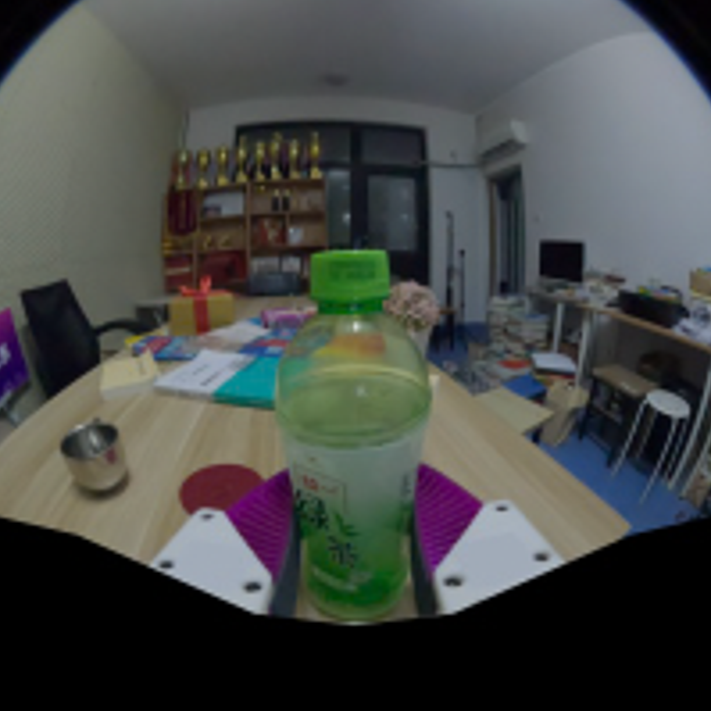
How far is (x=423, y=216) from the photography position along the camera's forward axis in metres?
3.340

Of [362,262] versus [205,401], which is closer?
[362,262]

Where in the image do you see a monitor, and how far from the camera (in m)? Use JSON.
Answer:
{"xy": [566, 262], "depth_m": 1.999}

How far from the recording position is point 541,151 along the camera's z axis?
2.059m

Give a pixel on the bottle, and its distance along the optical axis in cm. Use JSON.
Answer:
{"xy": [355, 444], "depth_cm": 8.9}

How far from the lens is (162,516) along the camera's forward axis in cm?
21.0

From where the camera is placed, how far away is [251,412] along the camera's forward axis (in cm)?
41.7

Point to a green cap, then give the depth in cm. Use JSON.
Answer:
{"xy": [351, 280], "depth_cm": 9.5}

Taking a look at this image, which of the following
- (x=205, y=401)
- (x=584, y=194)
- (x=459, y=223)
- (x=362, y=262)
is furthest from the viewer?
(x=459, y=223)

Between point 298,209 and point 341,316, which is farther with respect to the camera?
point 298,209

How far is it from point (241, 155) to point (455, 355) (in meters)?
3.159

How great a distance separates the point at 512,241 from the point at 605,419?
2.285 metres

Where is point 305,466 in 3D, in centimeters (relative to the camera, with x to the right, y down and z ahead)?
(-1.6, 3.6, 9.6)

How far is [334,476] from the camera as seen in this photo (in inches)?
3.67

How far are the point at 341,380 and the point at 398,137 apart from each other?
156.41 inches

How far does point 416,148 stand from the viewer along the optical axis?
10.197 feet

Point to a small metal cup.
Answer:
[94,459]

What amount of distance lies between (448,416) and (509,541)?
358 mm

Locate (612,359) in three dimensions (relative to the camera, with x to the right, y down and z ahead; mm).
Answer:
(1799, 52, 1613)

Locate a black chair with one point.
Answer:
(62, 326)

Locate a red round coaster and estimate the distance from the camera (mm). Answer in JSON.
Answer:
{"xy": [223, 491], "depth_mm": 257}

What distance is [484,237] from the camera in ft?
11.494

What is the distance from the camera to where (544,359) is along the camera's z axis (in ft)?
5.991
